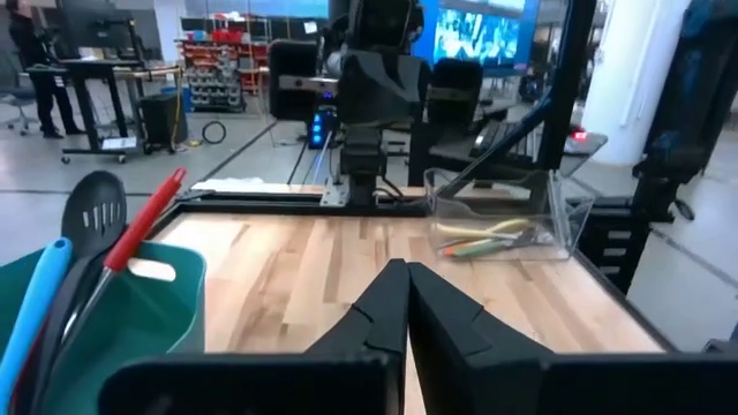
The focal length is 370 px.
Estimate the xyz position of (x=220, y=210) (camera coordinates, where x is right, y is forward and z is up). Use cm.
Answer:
(-30.2, 74.4, 0.0)

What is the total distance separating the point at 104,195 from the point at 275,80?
0.807 ft

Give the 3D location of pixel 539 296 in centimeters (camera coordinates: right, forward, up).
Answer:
(24.5, 54.5, -12.7)

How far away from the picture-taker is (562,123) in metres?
0.672

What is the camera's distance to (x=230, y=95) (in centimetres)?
487.0

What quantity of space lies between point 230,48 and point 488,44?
4410 mm

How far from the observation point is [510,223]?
2.238 ft

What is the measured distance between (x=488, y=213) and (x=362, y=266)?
0.302m

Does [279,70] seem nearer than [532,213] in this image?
Yes

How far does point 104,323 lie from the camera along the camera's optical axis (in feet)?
1.317

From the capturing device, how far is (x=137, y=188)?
2.893m

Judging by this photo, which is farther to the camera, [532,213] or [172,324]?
[532,213]

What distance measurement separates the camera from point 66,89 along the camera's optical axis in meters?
3.658

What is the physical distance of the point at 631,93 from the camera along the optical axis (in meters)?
3.165

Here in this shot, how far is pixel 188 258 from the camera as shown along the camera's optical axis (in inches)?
14.65

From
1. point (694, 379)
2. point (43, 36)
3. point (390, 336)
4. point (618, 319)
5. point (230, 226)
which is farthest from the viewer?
point (43, 36)

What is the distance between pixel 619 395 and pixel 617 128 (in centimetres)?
398.6

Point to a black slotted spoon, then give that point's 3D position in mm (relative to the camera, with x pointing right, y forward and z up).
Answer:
(98, 213), at (-291, 393, -3)
